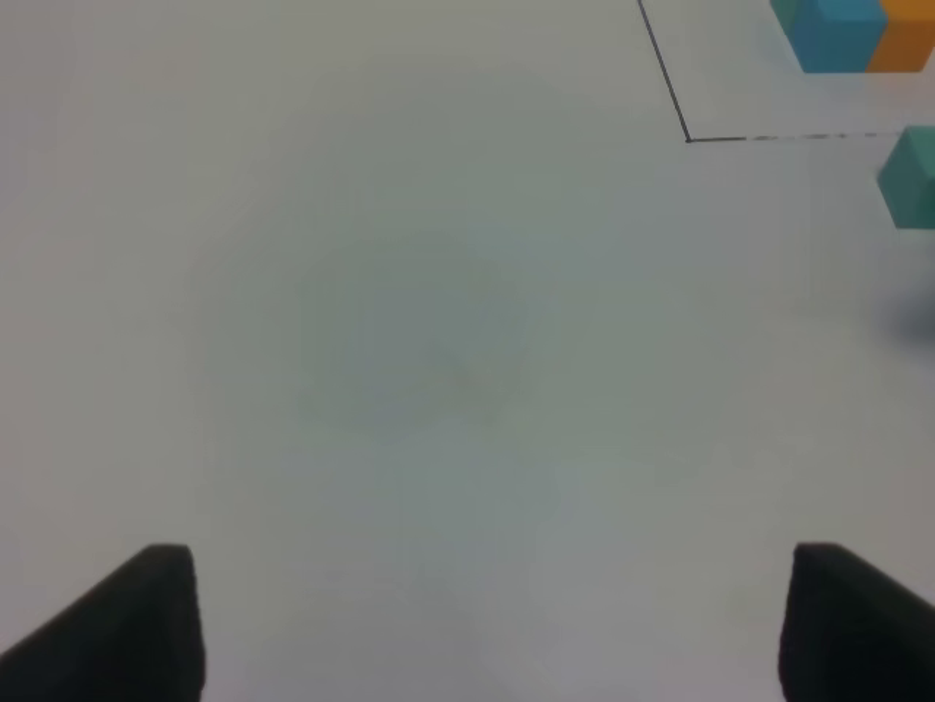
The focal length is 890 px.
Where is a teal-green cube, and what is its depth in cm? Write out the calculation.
Pixel: (907, 176)
Opposite edges: (906, 129), (906, 227)
Size in pixels = 227 - 129 = 98 px
Actual size ≈ 5.2 cm
Distance from the camera = focal length · actual size / size in pixels = 890 · 5.2 / 98 = 47.2 cm
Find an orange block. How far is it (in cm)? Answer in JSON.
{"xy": [907, 43], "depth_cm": 53.7}
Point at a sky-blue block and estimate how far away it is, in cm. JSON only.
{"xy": [836, 35], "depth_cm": 53.3}
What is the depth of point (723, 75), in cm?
54.4
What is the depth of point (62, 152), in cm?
49.2
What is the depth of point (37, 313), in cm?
42.6
